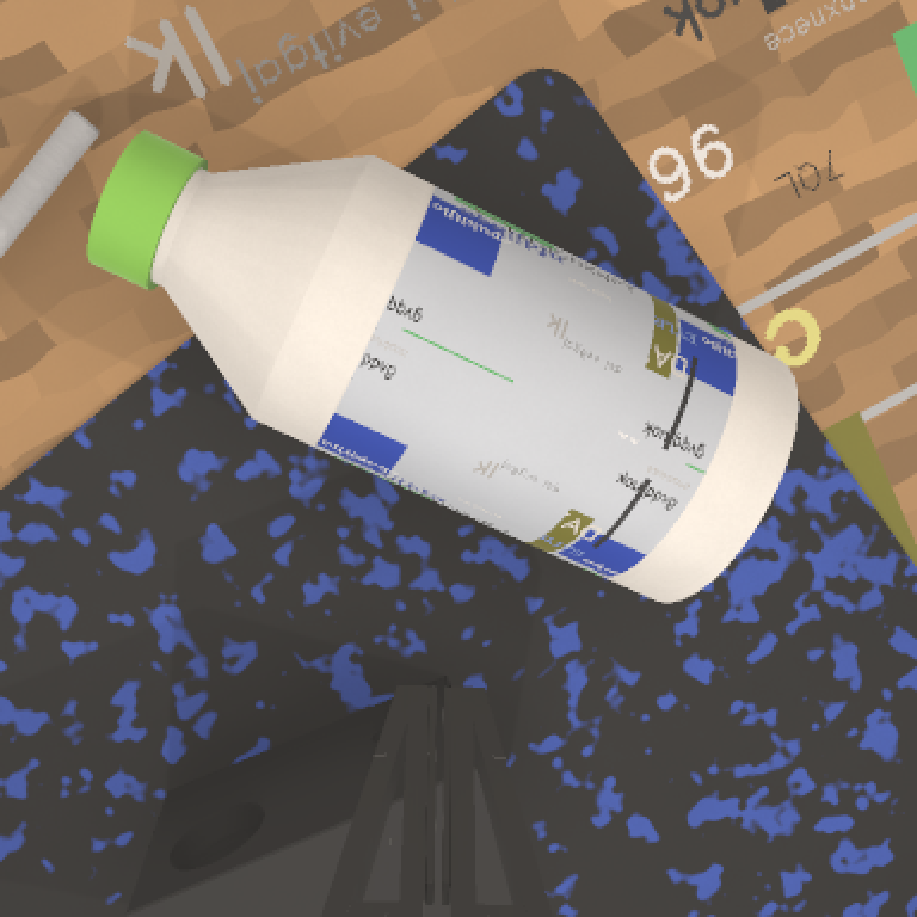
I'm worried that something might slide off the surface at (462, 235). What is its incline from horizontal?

45 deg

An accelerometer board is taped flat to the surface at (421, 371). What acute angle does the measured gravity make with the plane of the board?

79 deg

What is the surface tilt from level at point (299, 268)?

32 deg

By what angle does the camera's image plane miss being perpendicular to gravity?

11 deg

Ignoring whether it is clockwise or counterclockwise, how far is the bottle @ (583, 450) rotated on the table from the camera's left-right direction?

26 deg

